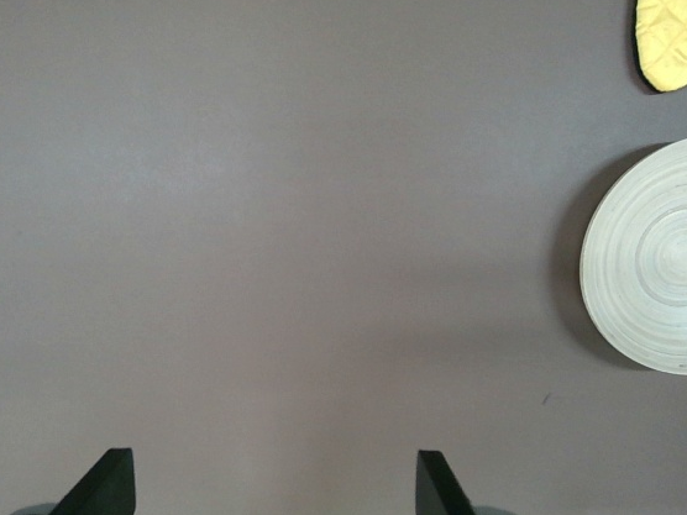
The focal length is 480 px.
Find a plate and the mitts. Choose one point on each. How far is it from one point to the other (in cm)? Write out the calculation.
Plate: pixel (646, 273), depth ≈ 60.6 cm
Mitts: pixel (670, 41), depth ≈ 56.4 cm
Offset across the image ≈ 27.3 cm
Depth offset = 60.6 − 56.4 = 4.2 cm
Straight-line distance = √(offset across the image² + depth offset²) = √(27.3² + 4.2²) = 27.6 cm
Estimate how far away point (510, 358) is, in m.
0.657
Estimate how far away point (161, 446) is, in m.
0.687
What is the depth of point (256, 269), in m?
0.638
